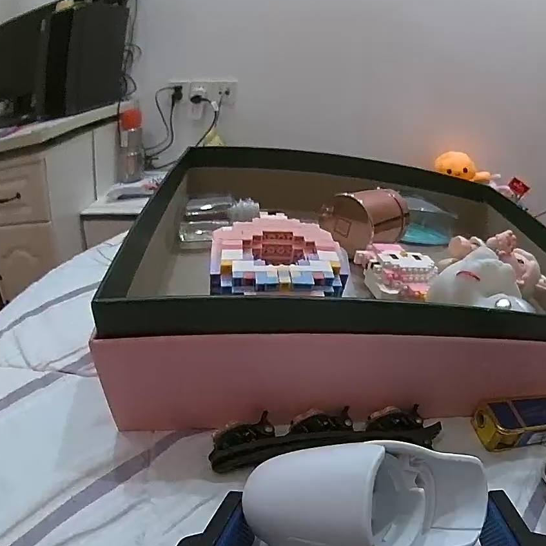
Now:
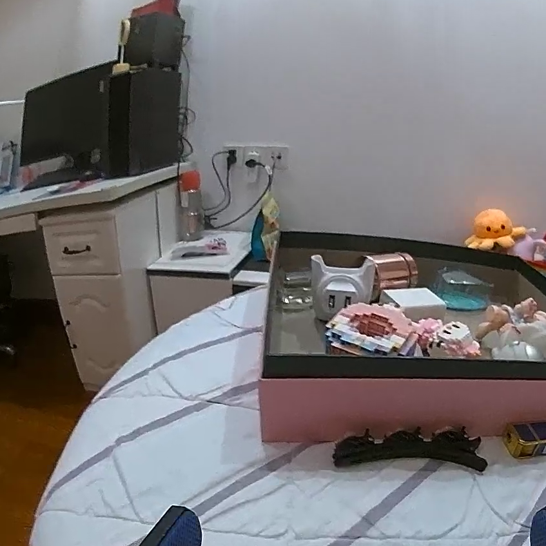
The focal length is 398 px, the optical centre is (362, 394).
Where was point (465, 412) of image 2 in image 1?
[417, 386]
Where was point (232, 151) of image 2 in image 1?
[177, 87]
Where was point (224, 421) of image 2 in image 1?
[71, 402]
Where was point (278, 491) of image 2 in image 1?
[126, 516]
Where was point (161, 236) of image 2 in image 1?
[97, 179]
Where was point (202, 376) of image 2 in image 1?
[57, 337]
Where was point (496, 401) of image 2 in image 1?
[464, 370]
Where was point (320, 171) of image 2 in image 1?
[270, 107]
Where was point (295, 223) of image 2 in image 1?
hidden
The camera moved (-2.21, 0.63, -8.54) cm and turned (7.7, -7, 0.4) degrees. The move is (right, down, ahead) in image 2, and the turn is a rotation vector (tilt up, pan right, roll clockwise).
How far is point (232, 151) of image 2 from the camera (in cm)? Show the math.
Match in image 1: (177, 87)
Lens distortion: too large to triangulate
Estimated depth ≈ 119.6 cm
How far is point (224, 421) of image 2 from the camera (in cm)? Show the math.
Match in image 1: (71, 402)
Lens distortion: too large to triangulate
Estimated depth ≈ 23.3 cm
